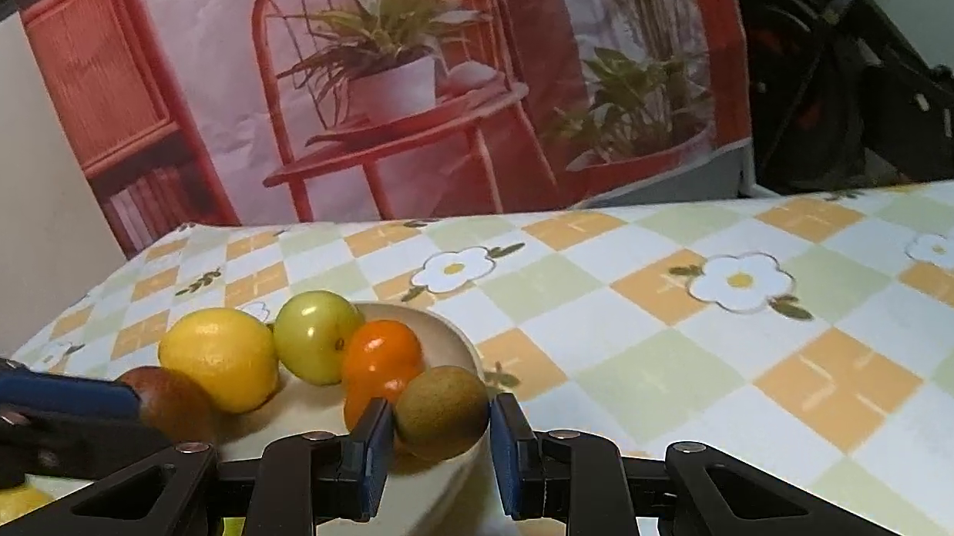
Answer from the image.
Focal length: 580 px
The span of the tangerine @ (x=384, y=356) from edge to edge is 3.6 cm.
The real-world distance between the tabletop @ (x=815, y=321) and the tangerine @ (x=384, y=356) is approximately 20.0 cm.
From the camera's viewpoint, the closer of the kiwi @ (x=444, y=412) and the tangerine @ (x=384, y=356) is the kiwi.
